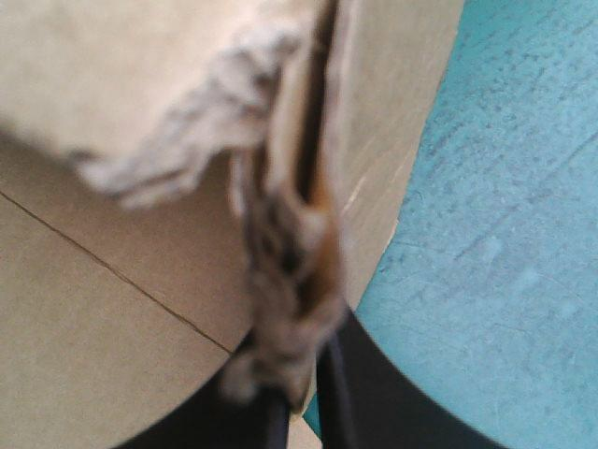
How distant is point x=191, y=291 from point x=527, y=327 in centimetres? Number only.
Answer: 16.4
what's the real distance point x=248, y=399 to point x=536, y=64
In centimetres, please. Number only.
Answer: 25.6
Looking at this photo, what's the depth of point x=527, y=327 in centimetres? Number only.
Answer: 21.7
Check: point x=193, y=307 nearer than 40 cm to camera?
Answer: Yes
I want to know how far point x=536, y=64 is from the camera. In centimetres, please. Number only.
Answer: 25.8
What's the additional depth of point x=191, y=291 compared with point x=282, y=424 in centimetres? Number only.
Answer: 17.3
